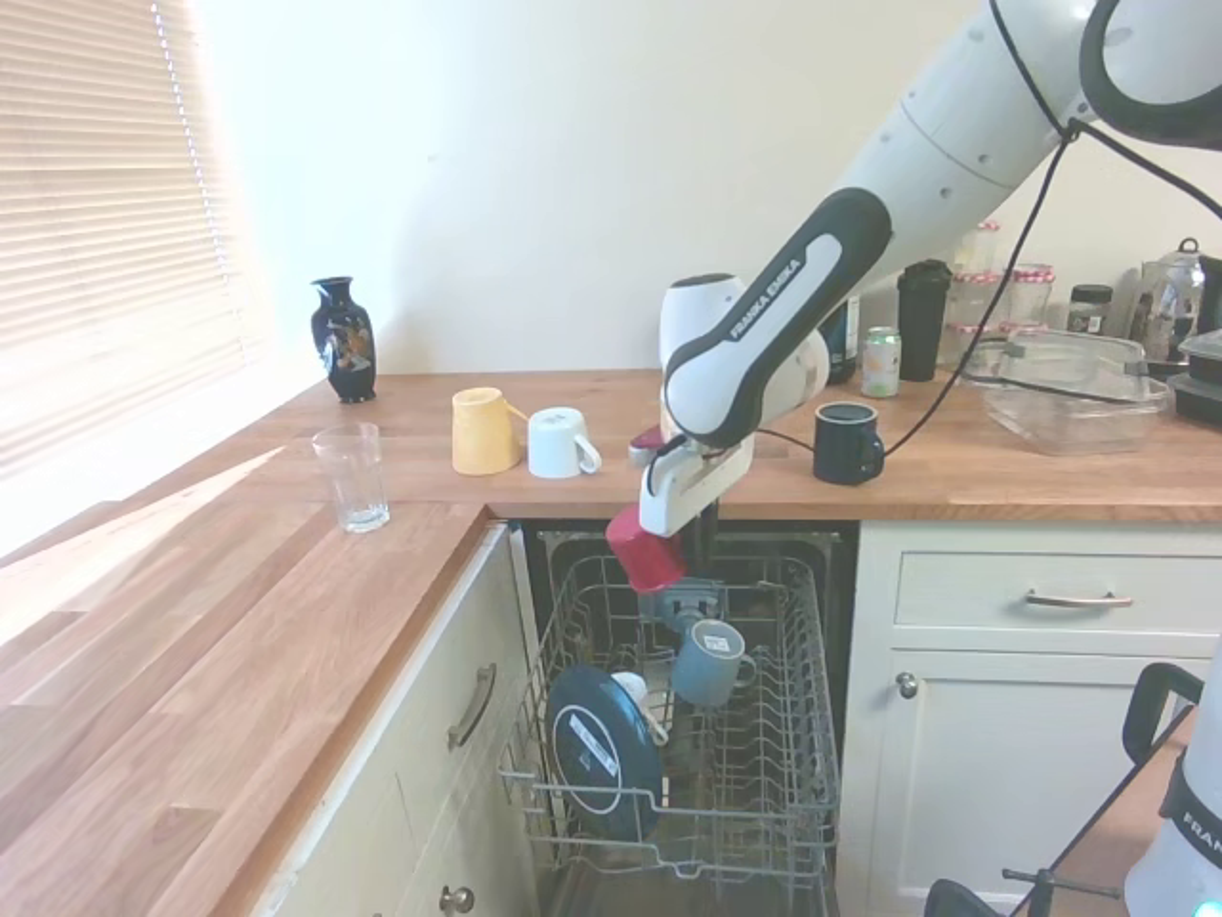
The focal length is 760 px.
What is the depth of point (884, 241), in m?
0.558
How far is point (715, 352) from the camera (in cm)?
64.8
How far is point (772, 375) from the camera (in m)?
0.636
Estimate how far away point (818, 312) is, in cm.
59.1
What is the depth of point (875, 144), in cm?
57.0
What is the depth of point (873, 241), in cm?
55.6
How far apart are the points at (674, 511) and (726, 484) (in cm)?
11.7
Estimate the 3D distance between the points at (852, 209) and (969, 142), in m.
0.084
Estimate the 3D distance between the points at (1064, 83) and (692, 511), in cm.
49.4
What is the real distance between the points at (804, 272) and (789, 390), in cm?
13.3
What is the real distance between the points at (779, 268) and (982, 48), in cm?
19.1
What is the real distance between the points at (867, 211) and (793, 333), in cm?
10.4
